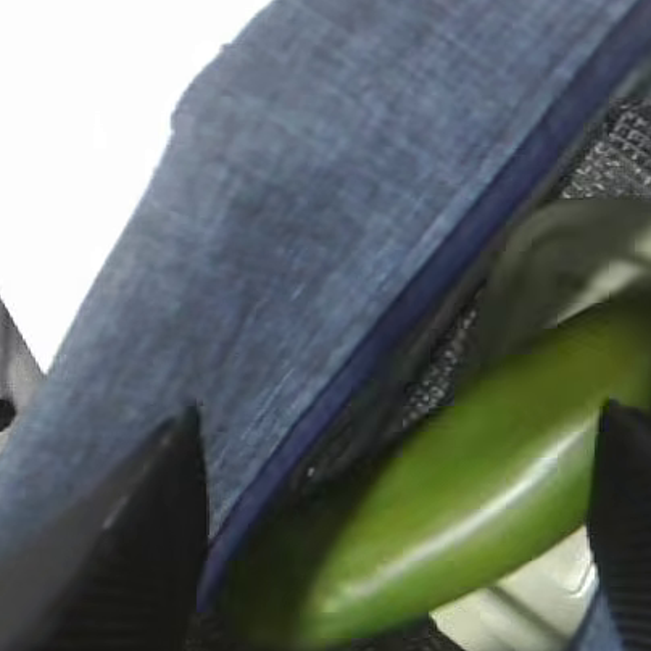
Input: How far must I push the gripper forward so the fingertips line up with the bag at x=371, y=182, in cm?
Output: Approximately 2.0 centimetres
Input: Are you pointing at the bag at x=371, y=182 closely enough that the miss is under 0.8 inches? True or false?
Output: False
